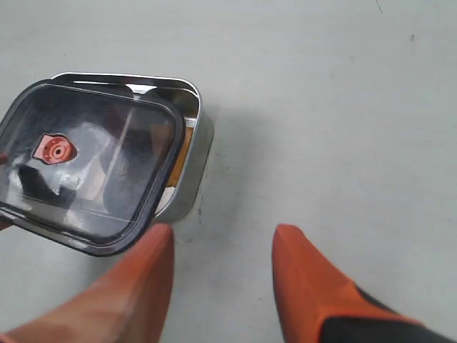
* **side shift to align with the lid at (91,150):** Left 10.9 centimeters.
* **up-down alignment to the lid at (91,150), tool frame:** Down 2.5 centimeters.
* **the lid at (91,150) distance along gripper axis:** 17.4 centimeters.
